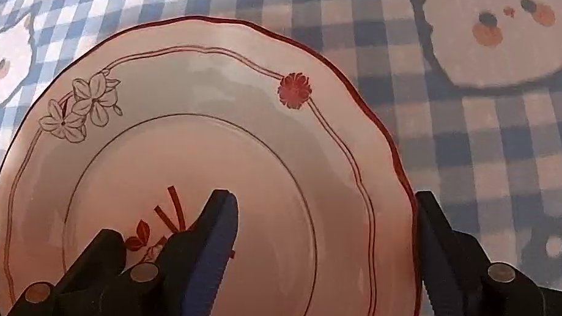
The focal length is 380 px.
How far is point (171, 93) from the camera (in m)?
0.136
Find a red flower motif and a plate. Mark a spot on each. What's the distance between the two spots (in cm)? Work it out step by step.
Red flower motif: at (295, 89), depth ≈ 12.1 cm
Plate: at (172, 111), depth ≈ 13.8 cm
Gap in the image plane ≈ 5.0 cm
Depth gap = 13.8 − 12.1 = 1.7 cm
Straight-line distance = √(gap in the image plane² + depth gap²) = √(5.0² + 1.7²) = 5.3 cm
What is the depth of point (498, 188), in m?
0.138
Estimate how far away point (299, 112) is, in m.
0.120
